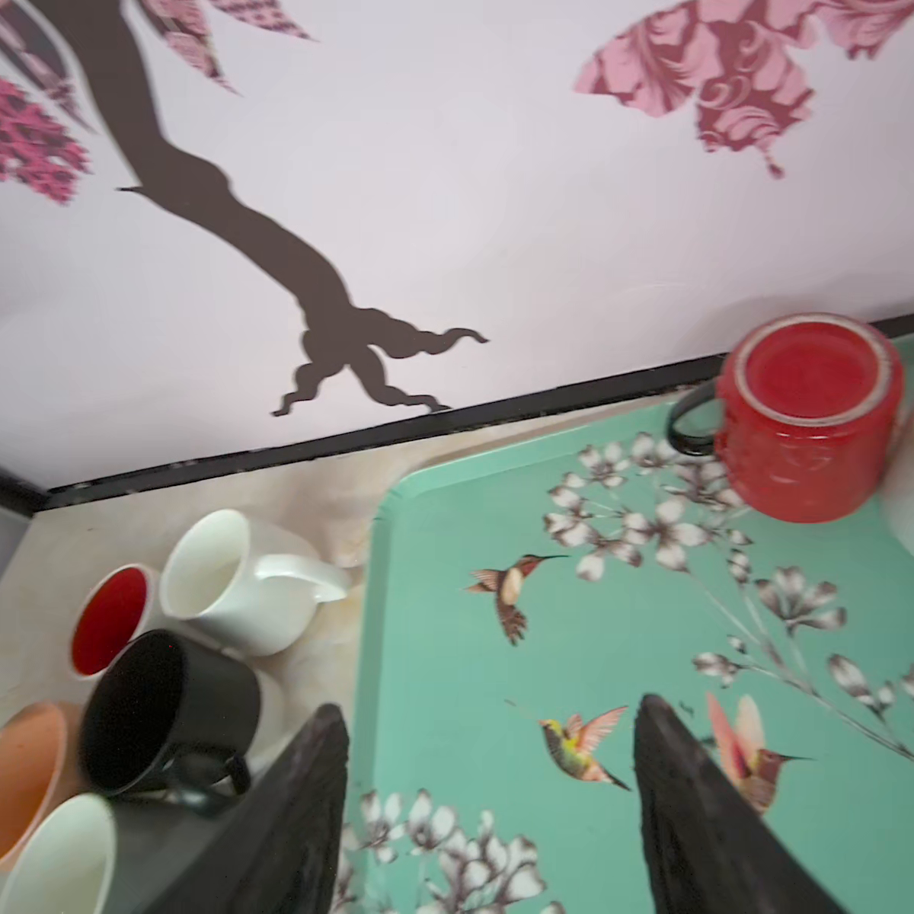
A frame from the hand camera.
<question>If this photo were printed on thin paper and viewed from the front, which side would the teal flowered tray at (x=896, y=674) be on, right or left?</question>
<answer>right</answer>
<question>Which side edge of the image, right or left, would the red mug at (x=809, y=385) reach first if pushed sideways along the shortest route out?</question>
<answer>right</answer>
